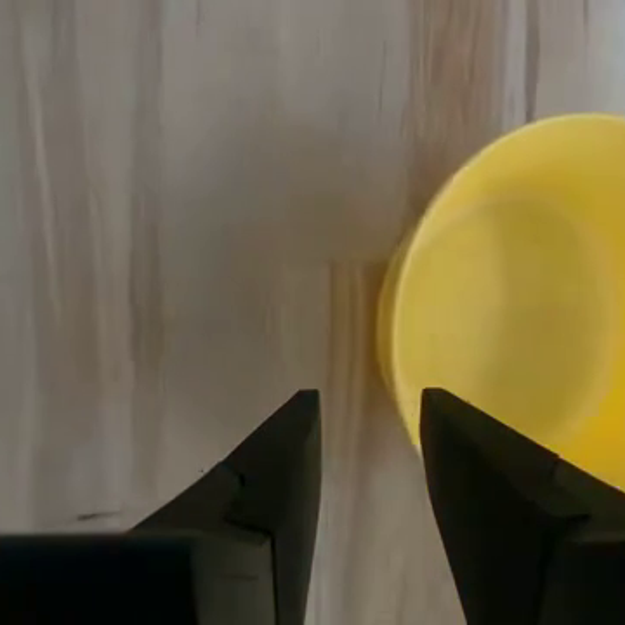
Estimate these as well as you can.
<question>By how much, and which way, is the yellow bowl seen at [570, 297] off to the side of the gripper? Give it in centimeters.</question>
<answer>About 7.6 centimeters to the right.</answer>
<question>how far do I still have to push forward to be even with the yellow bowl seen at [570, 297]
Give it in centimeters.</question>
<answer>9.5 centimeters along the approach axis.</answer>
